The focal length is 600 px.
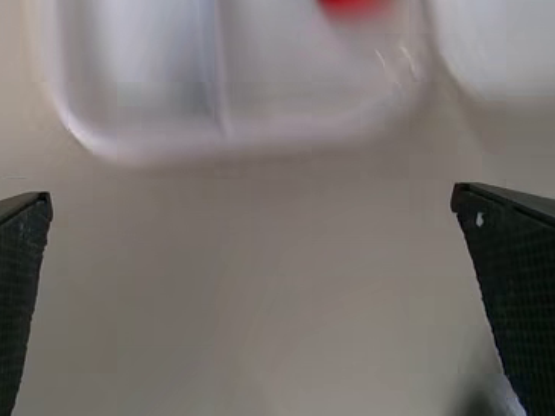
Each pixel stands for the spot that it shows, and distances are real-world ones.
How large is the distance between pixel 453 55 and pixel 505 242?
3.01 inches

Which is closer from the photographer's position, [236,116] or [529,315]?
[529,315]

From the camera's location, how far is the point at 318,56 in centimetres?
14.9

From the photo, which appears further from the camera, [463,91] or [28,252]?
[463,91]

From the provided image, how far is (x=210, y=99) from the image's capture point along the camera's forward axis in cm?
14.8

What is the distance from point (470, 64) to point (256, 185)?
0.062m

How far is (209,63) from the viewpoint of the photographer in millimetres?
148

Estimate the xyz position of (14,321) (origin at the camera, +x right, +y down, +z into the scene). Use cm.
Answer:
(-3.7, 1.6, 8.1)

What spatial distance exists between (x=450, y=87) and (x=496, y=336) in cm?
7.7

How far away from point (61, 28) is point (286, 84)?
61 millimetres

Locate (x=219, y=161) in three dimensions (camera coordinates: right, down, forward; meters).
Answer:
(-0.015, -0.012, 0.150)

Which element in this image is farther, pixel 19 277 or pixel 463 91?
pixel 463 91

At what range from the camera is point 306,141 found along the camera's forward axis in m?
0.149

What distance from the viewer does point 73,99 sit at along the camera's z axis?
148 mm

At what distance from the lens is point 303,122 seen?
0.148 metres

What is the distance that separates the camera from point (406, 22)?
15.1 cm

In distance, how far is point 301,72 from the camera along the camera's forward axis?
5.85 inches

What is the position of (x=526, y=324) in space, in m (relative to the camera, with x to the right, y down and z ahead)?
(0.033, 0.015, 0.087)

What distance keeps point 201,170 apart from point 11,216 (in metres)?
0.071

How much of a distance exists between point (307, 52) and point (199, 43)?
1.07 inches

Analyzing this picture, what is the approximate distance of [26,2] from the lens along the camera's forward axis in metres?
0.147
